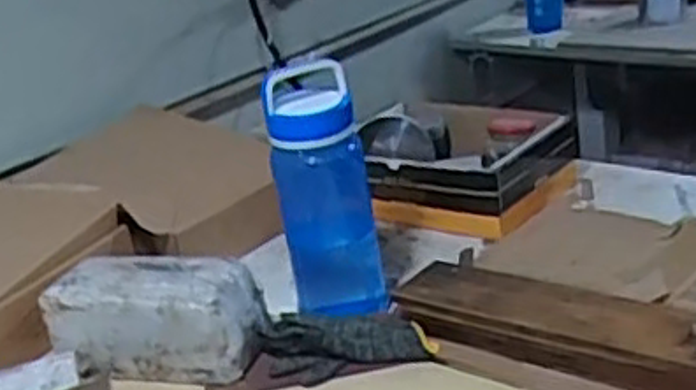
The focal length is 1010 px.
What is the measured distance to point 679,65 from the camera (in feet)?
6.111

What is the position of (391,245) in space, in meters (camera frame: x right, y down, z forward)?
(0.056, 0.065, 1.308)

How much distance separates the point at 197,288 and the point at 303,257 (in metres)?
0.141

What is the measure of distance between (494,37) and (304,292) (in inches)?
49.13

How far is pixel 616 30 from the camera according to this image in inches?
79.87

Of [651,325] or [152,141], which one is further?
[152,141]

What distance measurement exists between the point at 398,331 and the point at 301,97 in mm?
271

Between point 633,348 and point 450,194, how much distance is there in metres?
0.411

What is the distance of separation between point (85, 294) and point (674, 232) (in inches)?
26.35

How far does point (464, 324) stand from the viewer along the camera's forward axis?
1.011m

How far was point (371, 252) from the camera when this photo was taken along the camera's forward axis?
3.726 feet

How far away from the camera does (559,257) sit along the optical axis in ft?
3.793

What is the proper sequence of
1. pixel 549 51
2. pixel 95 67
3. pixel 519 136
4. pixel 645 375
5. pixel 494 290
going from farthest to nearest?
1. pixel 549 51
2. pixel 95 67
3. pixel 519 136
4. pixel 494 290
5. pixel 645 375

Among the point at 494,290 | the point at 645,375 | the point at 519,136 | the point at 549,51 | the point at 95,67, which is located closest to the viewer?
the point at 645,375

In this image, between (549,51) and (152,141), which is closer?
(152,141)

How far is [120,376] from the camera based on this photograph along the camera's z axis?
105.5cm

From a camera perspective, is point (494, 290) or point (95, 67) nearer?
point (494, 290)

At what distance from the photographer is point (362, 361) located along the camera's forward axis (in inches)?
39.60

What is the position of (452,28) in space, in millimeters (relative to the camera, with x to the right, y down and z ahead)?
(231, -365, 2245)

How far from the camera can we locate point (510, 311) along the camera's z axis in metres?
0.994

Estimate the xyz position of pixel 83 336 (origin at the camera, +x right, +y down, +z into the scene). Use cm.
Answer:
(-27.5, 14.8, 105.2)

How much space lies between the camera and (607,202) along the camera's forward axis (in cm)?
133.0

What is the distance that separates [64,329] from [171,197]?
335mm
